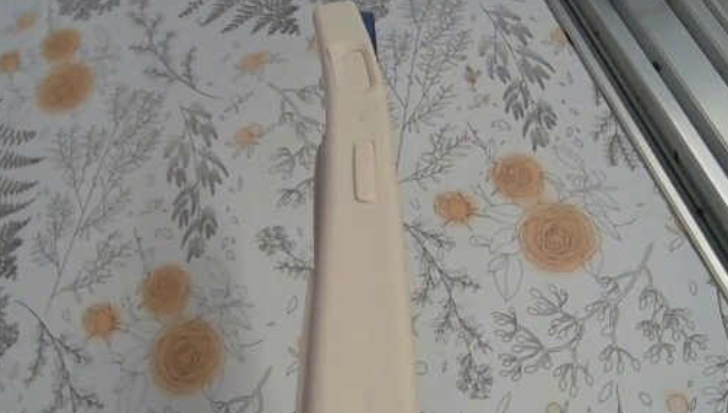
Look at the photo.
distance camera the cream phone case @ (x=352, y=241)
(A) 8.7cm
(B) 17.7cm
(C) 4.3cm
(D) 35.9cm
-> A
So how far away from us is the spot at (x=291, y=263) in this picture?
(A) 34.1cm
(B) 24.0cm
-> A
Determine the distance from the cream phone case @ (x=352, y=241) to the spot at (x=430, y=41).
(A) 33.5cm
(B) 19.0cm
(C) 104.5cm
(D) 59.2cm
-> A
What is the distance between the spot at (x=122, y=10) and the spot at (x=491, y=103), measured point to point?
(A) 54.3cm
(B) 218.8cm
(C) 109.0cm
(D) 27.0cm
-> D
